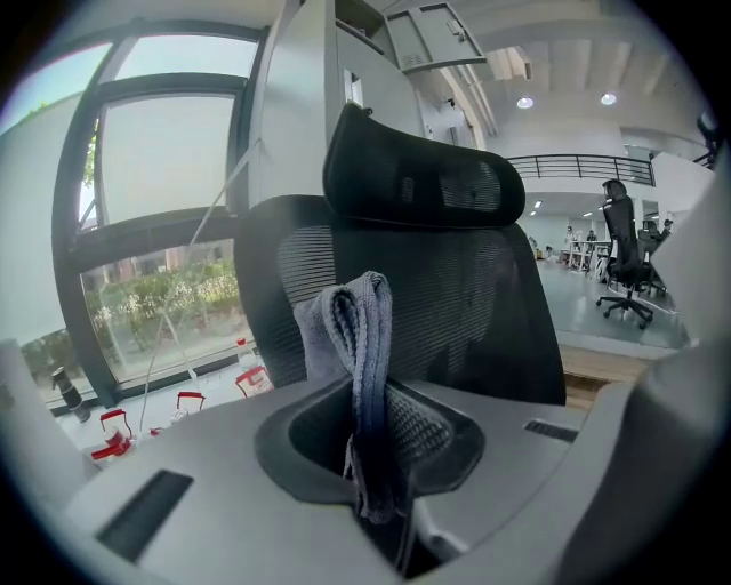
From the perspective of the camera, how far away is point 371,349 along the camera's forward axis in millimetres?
93

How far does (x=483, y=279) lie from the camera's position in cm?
26.4

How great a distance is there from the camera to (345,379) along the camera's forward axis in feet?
0.297

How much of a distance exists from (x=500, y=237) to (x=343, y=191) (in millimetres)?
317

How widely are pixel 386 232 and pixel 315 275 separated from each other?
101mm

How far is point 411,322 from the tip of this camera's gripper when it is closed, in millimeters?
114

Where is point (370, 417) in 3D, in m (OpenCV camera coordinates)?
(0.004, 0.075, 0.087)

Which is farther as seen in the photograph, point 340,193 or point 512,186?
point 512,186

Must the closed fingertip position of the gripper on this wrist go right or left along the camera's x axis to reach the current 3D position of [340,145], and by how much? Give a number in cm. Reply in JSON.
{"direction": "left", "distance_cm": 3.0}

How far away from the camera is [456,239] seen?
24.9 centimetres

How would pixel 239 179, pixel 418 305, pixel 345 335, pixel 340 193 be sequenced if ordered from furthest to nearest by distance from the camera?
pixel 239 179 > pixel 418 305 > pixel 340 193 > pixel 345 335

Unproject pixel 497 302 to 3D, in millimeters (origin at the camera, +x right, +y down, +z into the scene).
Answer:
(240, 23, 264)

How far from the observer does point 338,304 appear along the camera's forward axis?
10.6cm

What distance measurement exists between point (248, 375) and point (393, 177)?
2.213ft

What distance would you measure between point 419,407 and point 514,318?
329mm

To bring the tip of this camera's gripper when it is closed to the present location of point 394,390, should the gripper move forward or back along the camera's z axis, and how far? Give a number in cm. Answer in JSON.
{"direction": "back", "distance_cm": 2.5}

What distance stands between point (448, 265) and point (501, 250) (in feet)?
0.517

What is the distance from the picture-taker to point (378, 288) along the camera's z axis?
0.102 meters

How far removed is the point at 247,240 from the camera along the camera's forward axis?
0.511 feet

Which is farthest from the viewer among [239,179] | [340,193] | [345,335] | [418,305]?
[239,179]

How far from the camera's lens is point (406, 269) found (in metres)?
0.214

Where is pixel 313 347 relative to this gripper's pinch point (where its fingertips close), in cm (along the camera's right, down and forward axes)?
(-4.3, -1.2, 0.7)

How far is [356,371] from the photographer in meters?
0.090

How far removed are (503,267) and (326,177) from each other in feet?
1.121

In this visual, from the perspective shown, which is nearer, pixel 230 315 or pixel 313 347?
pixel 313 347

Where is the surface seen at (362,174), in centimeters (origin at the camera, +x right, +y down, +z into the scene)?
(0.0, -12.1, 16.4)

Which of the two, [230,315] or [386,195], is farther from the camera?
[230,315]
